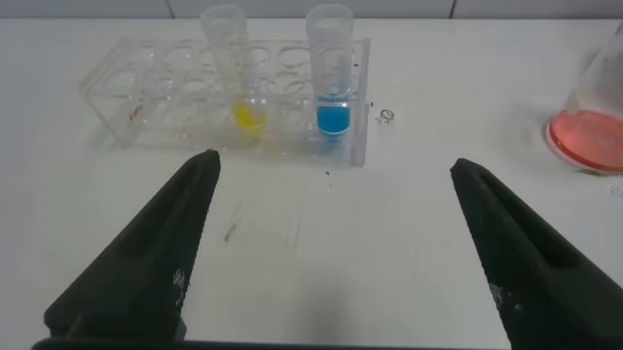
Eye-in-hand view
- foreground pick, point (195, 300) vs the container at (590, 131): point (195, 300)
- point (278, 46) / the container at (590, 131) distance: 33.4 cm
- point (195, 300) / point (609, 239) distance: 29.7 cm
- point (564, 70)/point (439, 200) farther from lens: point (564, 70)
